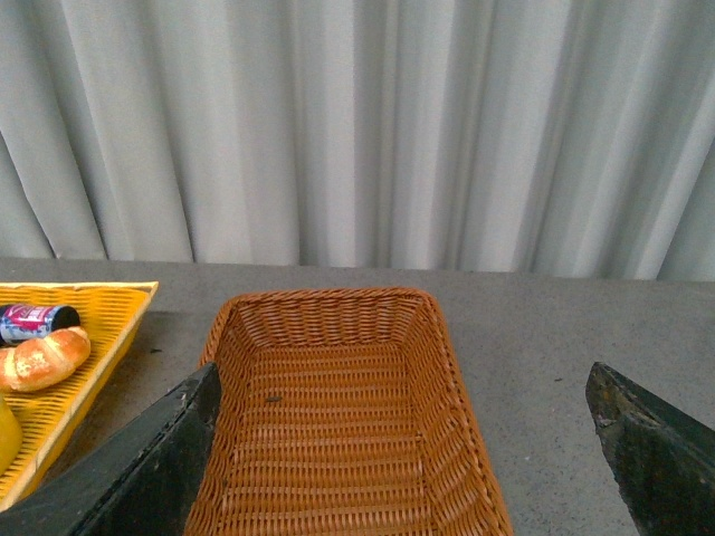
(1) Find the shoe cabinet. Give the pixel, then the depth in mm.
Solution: no shoe cabinet visible
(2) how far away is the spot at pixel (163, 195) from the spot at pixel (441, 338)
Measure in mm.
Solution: about 460 millimetres
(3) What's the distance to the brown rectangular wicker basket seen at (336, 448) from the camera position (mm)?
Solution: about 400 millimetres
